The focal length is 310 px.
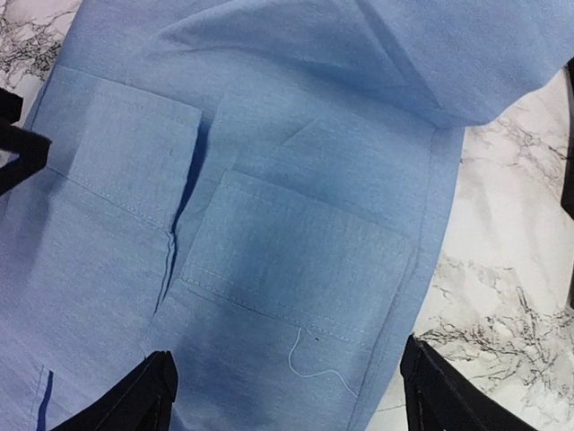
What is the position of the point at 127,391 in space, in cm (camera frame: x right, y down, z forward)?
(-3.9, 4.6, 6.3)

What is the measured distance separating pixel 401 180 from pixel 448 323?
0.277ft

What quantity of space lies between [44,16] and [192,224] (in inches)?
9.29

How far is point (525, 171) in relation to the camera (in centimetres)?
15.9

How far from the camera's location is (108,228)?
14.2 centimetres

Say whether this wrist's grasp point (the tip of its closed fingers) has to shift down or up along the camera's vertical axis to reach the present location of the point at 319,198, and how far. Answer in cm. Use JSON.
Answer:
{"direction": "up", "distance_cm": 5.9}

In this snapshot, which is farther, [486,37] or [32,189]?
[32,189]

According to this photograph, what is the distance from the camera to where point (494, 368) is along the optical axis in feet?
0.47

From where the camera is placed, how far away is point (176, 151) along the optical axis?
13.7cm

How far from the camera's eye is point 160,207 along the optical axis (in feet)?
0.46

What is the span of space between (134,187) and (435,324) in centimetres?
17.2

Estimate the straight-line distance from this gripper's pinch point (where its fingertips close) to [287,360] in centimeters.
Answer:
4.7

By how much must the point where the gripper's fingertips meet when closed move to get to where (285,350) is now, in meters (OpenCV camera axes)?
(0.002, 0.013, 0.043)

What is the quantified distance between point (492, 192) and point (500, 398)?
0.14 metres

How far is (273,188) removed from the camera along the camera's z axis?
144 millimetres

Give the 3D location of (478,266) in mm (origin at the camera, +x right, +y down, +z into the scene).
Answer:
(114, 30, 151)

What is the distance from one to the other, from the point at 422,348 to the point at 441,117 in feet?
0.35

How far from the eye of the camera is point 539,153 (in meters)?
0.16

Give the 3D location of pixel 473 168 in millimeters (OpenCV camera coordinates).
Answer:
(116, -27, 158)

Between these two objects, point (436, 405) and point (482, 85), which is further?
point (482, 85)

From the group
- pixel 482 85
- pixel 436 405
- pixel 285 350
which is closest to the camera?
pixel 436 405

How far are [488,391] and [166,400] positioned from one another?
0.18 m

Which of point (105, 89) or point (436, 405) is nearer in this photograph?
point (436, 405)

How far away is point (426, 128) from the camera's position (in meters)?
0.16

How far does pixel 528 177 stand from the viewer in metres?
0.16

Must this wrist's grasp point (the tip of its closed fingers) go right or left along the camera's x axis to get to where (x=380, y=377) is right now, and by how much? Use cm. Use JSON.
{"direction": "right", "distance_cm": 5.2}

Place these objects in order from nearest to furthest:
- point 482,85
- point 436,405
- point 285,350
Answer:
point 436,405, point 482,85, point 285,350
